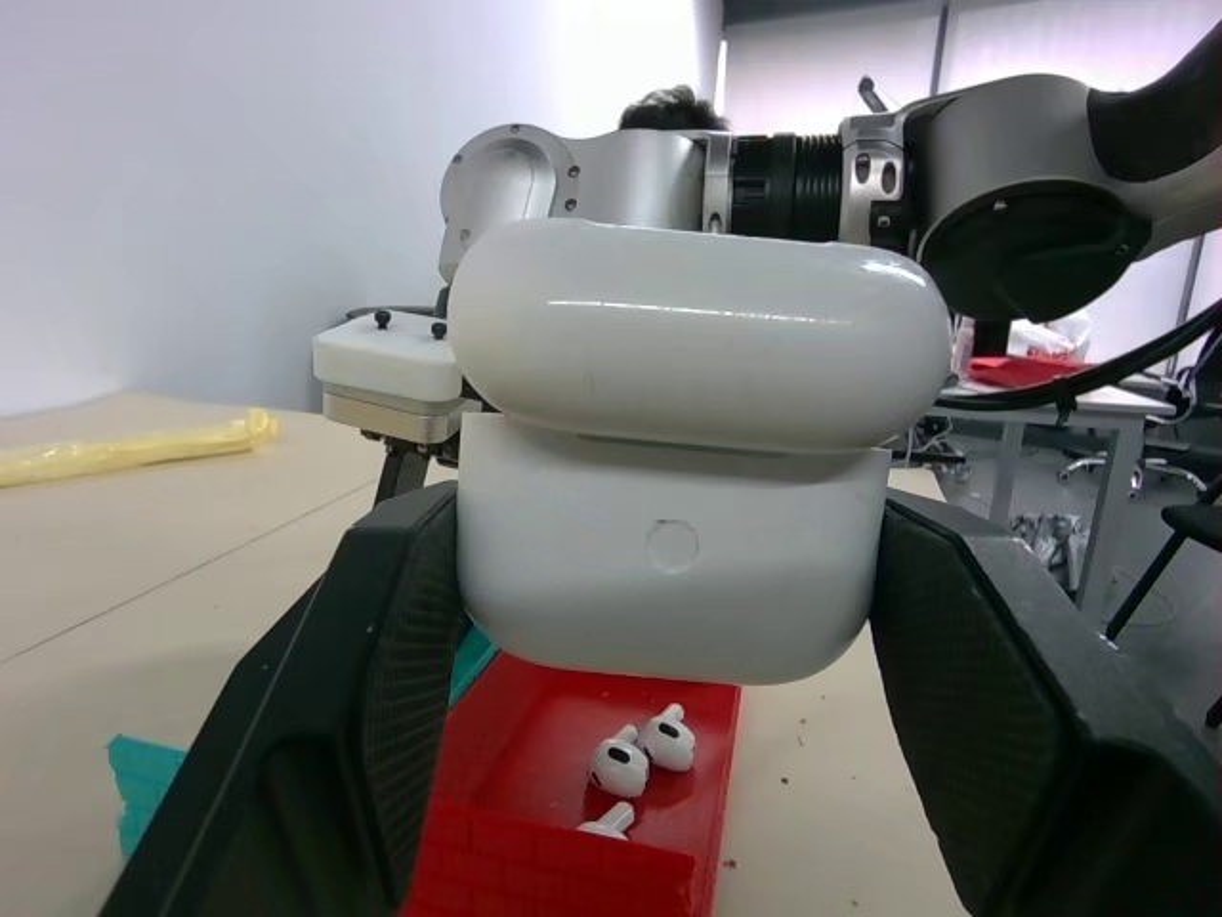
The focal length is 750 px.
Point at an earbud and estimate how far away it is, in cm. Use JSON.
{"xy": [621, 765], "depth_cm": 23.6}
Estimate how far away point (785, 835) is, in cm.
23.8
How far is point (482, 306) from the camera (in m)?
0.079
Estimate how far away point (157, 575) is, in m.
0.393
